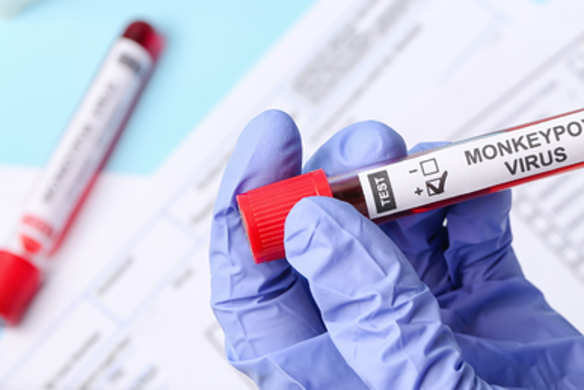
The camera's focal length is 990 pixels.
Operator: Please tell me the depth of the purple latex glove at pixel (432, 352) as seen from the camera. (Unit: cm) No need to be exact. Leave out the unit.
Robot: 20
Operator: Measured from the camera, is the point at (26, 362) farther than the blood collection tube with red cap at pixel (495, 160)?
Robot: Yes.
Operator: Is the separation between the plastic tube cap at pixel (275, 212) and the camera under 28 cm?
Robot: Yes.
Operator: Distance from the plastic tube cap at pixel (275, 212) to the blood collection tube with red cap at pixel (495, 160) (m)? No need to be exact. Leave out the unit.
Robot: 0.05
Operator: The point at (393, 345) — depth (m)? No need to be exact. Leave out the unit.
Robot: 0.20
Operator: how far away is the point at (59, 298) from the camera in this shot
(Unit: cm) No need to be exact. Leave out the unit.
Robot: 28
